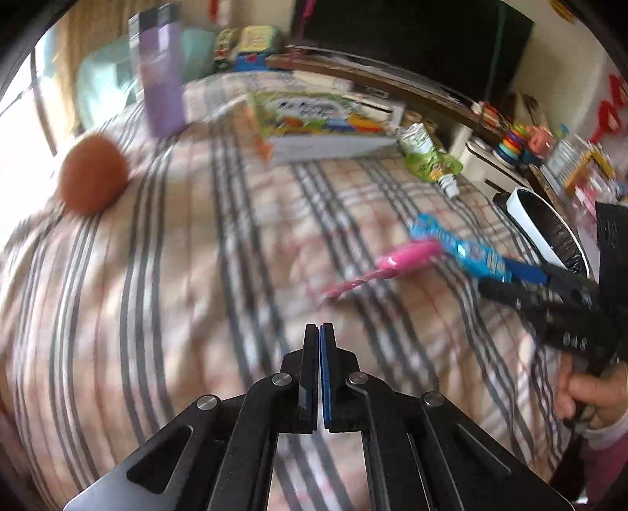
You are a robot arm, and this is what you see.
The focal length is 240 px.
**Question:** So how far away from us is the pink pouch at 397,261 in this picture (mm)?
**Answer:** 144 mm.

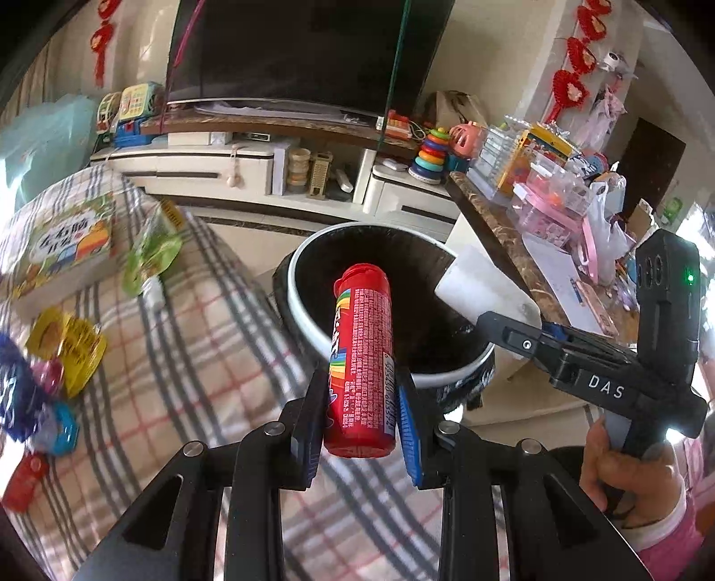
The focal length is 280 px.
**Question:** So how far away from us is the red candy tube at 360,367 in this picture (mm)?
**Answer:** 102 mm.

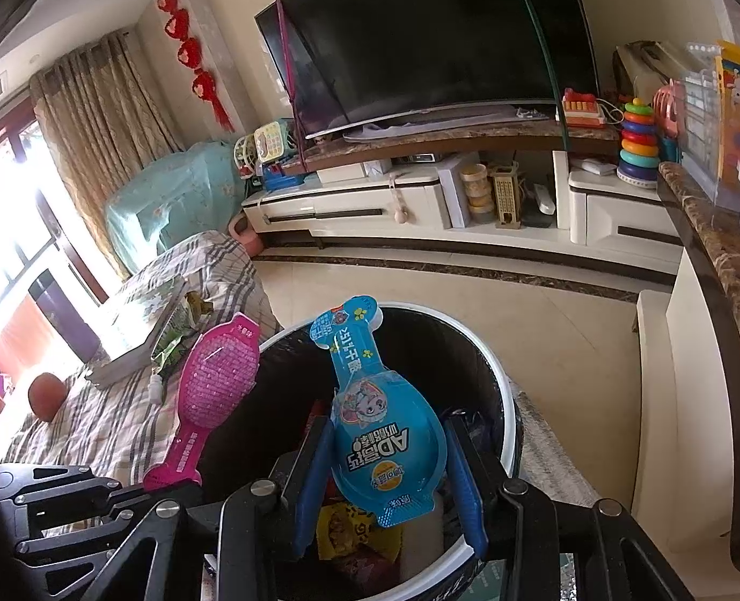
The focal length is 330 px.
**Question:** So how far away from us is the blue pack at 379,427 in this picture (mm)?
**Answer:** 108 mm.

